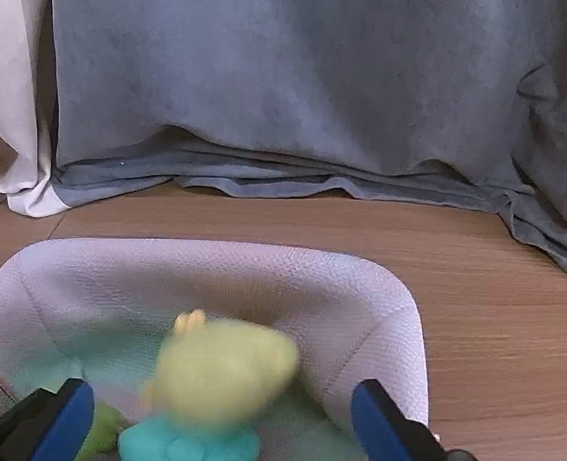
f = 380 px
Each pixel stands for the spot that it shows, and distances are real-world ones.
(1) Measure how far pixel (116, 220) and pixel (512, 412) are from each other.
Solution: Around 425 millimeters.
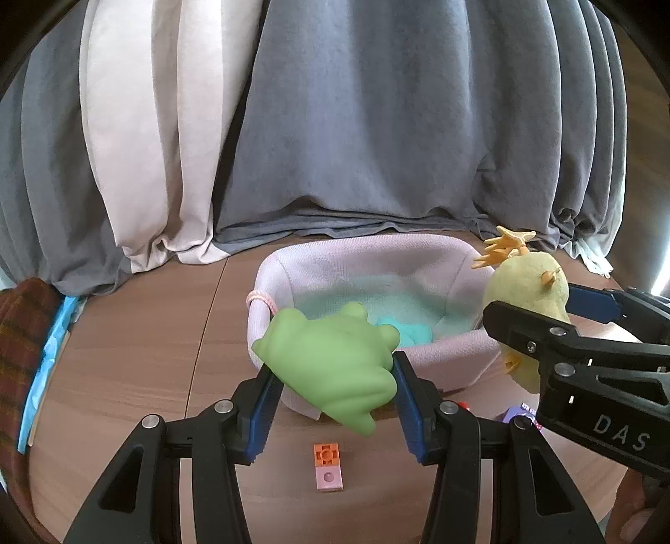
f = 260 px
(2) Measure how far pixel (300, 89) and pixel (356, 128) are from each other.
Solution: Around 136 millimeters.
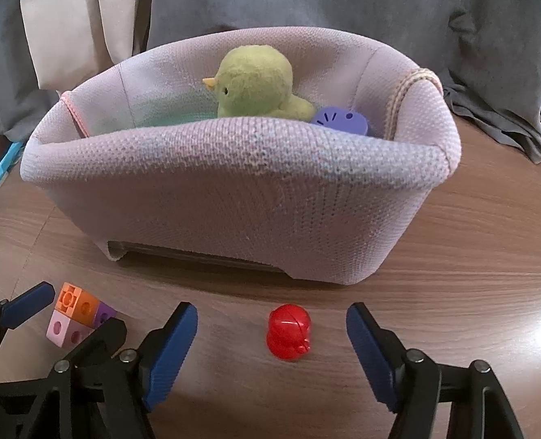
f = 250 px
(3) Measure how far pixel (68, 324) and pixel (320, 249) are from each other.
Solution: Around 145 millimeters.
